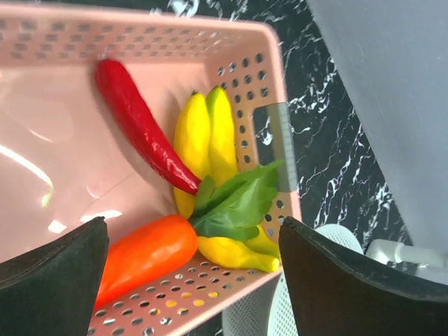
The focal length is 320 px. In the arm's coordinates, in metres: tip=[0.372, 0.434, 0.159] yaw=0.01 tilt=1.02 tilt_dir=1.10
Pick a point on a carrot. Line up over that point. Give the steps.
Carrot: at (145, 253)
Spot straight below the gripper: (89, 202)
Offset right in the picture ≈ 0.027 m
Offset up in the picture ≈ -0.036 m
Picture right, in the arm's axes = (cos(yaw), sin(yaw)) = (cos(0.01), sin(0.01)) = (1.000, 0.010)
Picture up, in the arm's axes = (-sin(yaw), cos(yaw)) = (-0.010, 1.000)
Move = offset right × picture right + offset up × picture up = 0.027 × (1.000, 0.010) + (-0.036) × (-0.010, 1.000) = (0.027, -0.036) m
Target = tip + move = (0.372, 0.434) + (0.027, -0.036) = (0.399, 0.398) m
Distance to move = √(0.027² + (-0.036)²) = 0.045 m
Lined up before the move (within 0.02 m)? 0.045 ≥ 0.02, so no
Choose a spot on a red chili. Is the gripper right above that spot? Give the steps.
Red chili: at (142, 126)
Spot straight below the gripper: (89, 202)
Offset right in the picture ≈ 0.029 m
Offset up in the picture ≈ 0.060 m
Picture right, in the arm's axes = (cos(yaw), sin(yaw)) = (cos(0.01), sin(0.01)) = (1.000, 0.010)
Picture up, in the arm's axes = (-sin(yaw), cos(yaw)) = (-0.010, 1.000)
Move = offset right × picture right + offset up × picture up = 0.029 × (1.000, 0.010) + 0.060 × (-0.010, 1.000) = (0.028, 0.060) m
Target = tip + move = (0.372, 0.434) + (0.028, 0.060) = (0.400, 0.494) m
Distance to move = √(0.028² + 0.060²) = 0.066 m
Lined up (within 0.02 m)? 0.066 ≥ 0.02, so no
